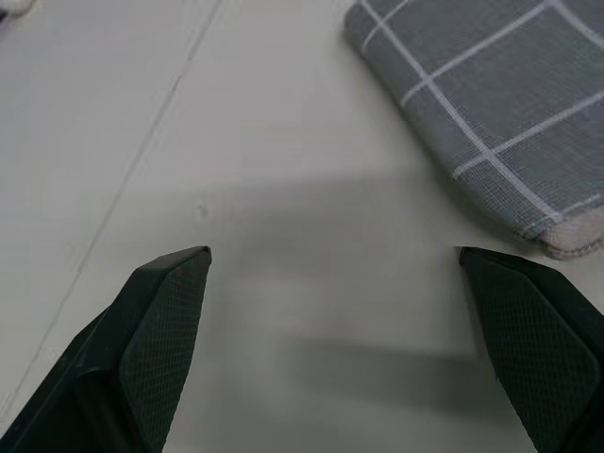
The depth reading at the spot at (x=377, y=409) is 9 cm.
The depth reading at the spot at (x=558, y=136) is 9 cm.
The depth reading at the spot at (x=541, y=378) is 7 cm.
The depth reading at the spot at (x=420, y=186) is 11 cm.
